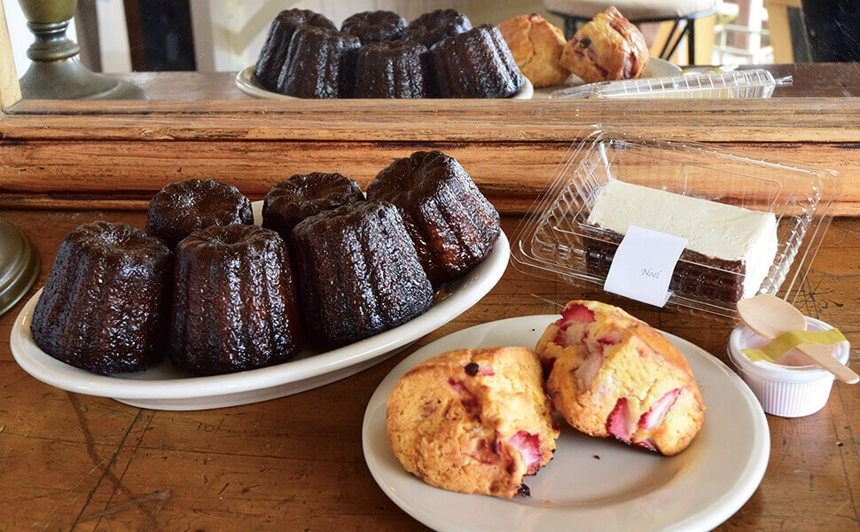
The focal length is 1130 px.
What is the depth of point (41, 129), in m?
0.66
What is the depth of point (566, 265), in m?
0.58
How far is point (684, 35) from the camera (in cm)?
63.6
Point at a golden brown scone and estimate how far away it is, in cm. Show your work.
Pixel: (473, 420)
Edge pixels: (386, 424), (551, 417)
Apparent size = sqrt((551 - 386)^2 + (424 - 417)^2) = 165 px
True size: about 6.4 cm
Distance from the camera = focal length * true size / apparent size = 1130 * 6.4 / 165 = 43.8 cm
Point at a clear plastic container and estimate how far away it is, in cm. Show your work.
Pixel: (684, 176)
Edge pixels: (530, 213), (831, 215)
Apparent size = sqrt((831 - 530)^2 + (215 - 213)^2) = 301 px
True size: about 15.7 cm
Distance from the camera = focal length * true size / apparent size = 1130 * 15.7 / 301 = 58.9 cm
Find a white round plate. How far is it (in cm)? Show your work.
Pixel: (261, 379)
Edge pixels: (27, 371), (496, 283)
Apparent size = sqrt((496 - 27)^2 + (371 - 283)^2) = 477 px
True size: about 20.4 cm
Distance from the camera = focal length * true size / apparent size = 1130 * 20.4 / 477 = 48.3 cm
